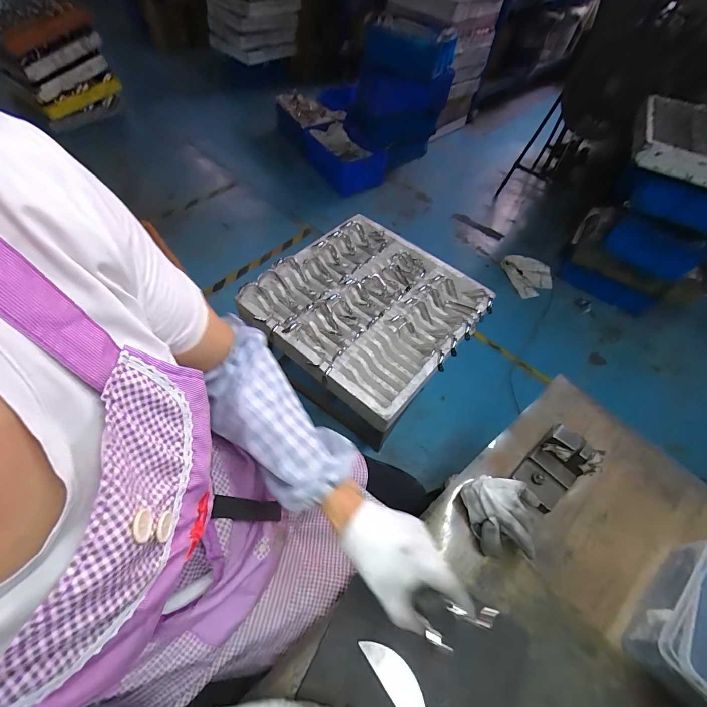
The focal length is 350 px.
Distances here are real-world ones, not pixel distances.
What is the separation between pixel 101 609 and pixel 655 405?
7.436 ft

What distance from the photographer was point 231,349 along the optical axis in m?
0.394

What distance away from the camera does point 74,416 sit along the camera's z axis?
0.674 ft

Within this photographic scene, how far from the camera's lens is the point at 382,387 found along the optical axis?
893 millimetres

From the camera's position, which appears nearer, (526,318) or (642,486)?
(642,486)

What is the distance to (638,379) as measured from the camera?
1.757 m

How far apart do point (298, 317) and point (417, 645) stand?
75.6cm

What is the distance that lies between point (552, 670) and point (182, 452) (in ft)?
1.565

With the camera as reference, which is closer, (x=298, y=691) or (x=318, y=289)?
(x=298, y=691)

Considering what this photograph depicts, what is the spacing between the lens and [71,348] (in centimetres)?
20.5

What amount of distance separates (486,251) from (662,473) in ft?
6.225

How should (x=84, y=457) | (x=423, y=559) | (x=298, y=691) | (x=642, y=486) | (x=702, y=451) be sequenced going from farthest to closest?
(x=702, y=451) → (x=642, y=486) → (x=298, y=691) → (x=423, y=559) → (x=84, y=457)

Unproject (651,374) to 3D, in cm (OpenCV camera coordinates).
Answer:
(152.6, 10.9, 177.2)

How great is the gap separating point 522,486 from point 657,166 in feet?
5.501

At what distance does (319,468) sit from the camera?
36.2cm

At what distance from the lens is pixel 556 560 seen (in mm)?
458

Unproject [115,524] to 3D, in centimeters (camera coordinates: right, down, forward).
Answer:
(-13.9, 10.0, 20.2)

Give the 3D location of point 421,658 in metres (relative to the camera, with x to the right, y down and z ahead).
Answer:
(0.075, 0.337, 0.382)

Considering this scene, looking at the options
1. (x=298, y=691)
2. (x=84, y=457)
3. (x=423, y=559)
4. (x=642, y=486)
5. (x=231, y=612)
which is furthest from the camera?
(x=642, y=486)

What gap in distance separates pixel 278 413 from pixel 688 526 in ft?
2.003

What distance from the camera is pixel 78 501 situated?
20.7cm

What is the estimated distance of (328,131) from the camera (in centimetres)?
248.4

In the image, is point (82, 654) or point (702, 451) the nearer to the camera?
point (82, 654)
